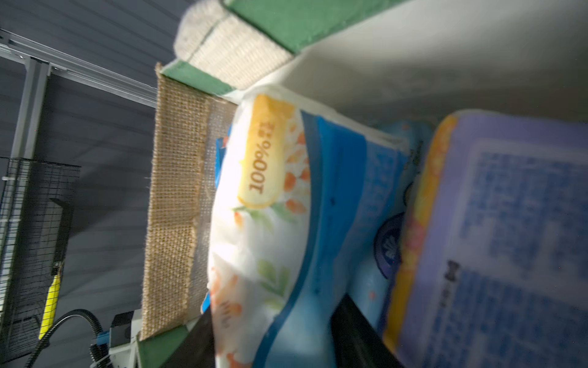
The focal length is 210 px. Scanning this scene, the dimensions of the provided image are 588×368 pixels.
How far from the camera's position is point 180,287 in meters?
0.15

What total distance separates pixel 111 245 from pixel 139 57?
49.5 cm

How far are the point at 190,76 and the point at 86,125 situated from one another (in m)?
0.68

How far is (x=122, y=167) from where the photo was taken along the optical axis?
0.62 m

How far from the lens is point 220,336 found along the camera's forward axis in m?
0.06

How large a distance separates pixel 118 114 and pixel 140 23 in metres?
0.34

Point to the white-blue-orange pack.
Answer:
(271, 207)

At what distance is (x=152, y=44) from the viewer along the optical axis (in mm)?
427

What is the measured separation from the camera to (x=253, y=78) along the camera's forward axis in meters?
0.09

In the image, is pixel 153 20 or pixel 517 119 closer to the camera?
pixel 517 119

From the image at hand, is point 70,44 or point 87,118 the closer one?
point 70,44

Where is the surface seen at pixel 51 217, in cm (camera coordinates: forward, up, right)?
(50.4, -8.5, -57.2)

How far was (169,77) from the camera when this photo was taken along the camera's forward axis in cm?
12.0

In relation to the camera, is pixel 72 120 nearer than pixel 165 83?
No

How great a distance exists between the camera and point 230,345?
2.44 inches

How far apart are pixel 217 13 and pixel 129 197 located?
2.423ft

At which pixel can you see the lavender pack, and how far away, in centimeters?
[509,238], 5.6 centimeters

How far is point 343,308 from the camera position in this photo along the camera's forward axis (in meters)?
0.08

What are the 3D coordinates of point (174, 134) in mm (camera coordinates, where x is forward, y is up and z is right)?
(131, 27, -70)
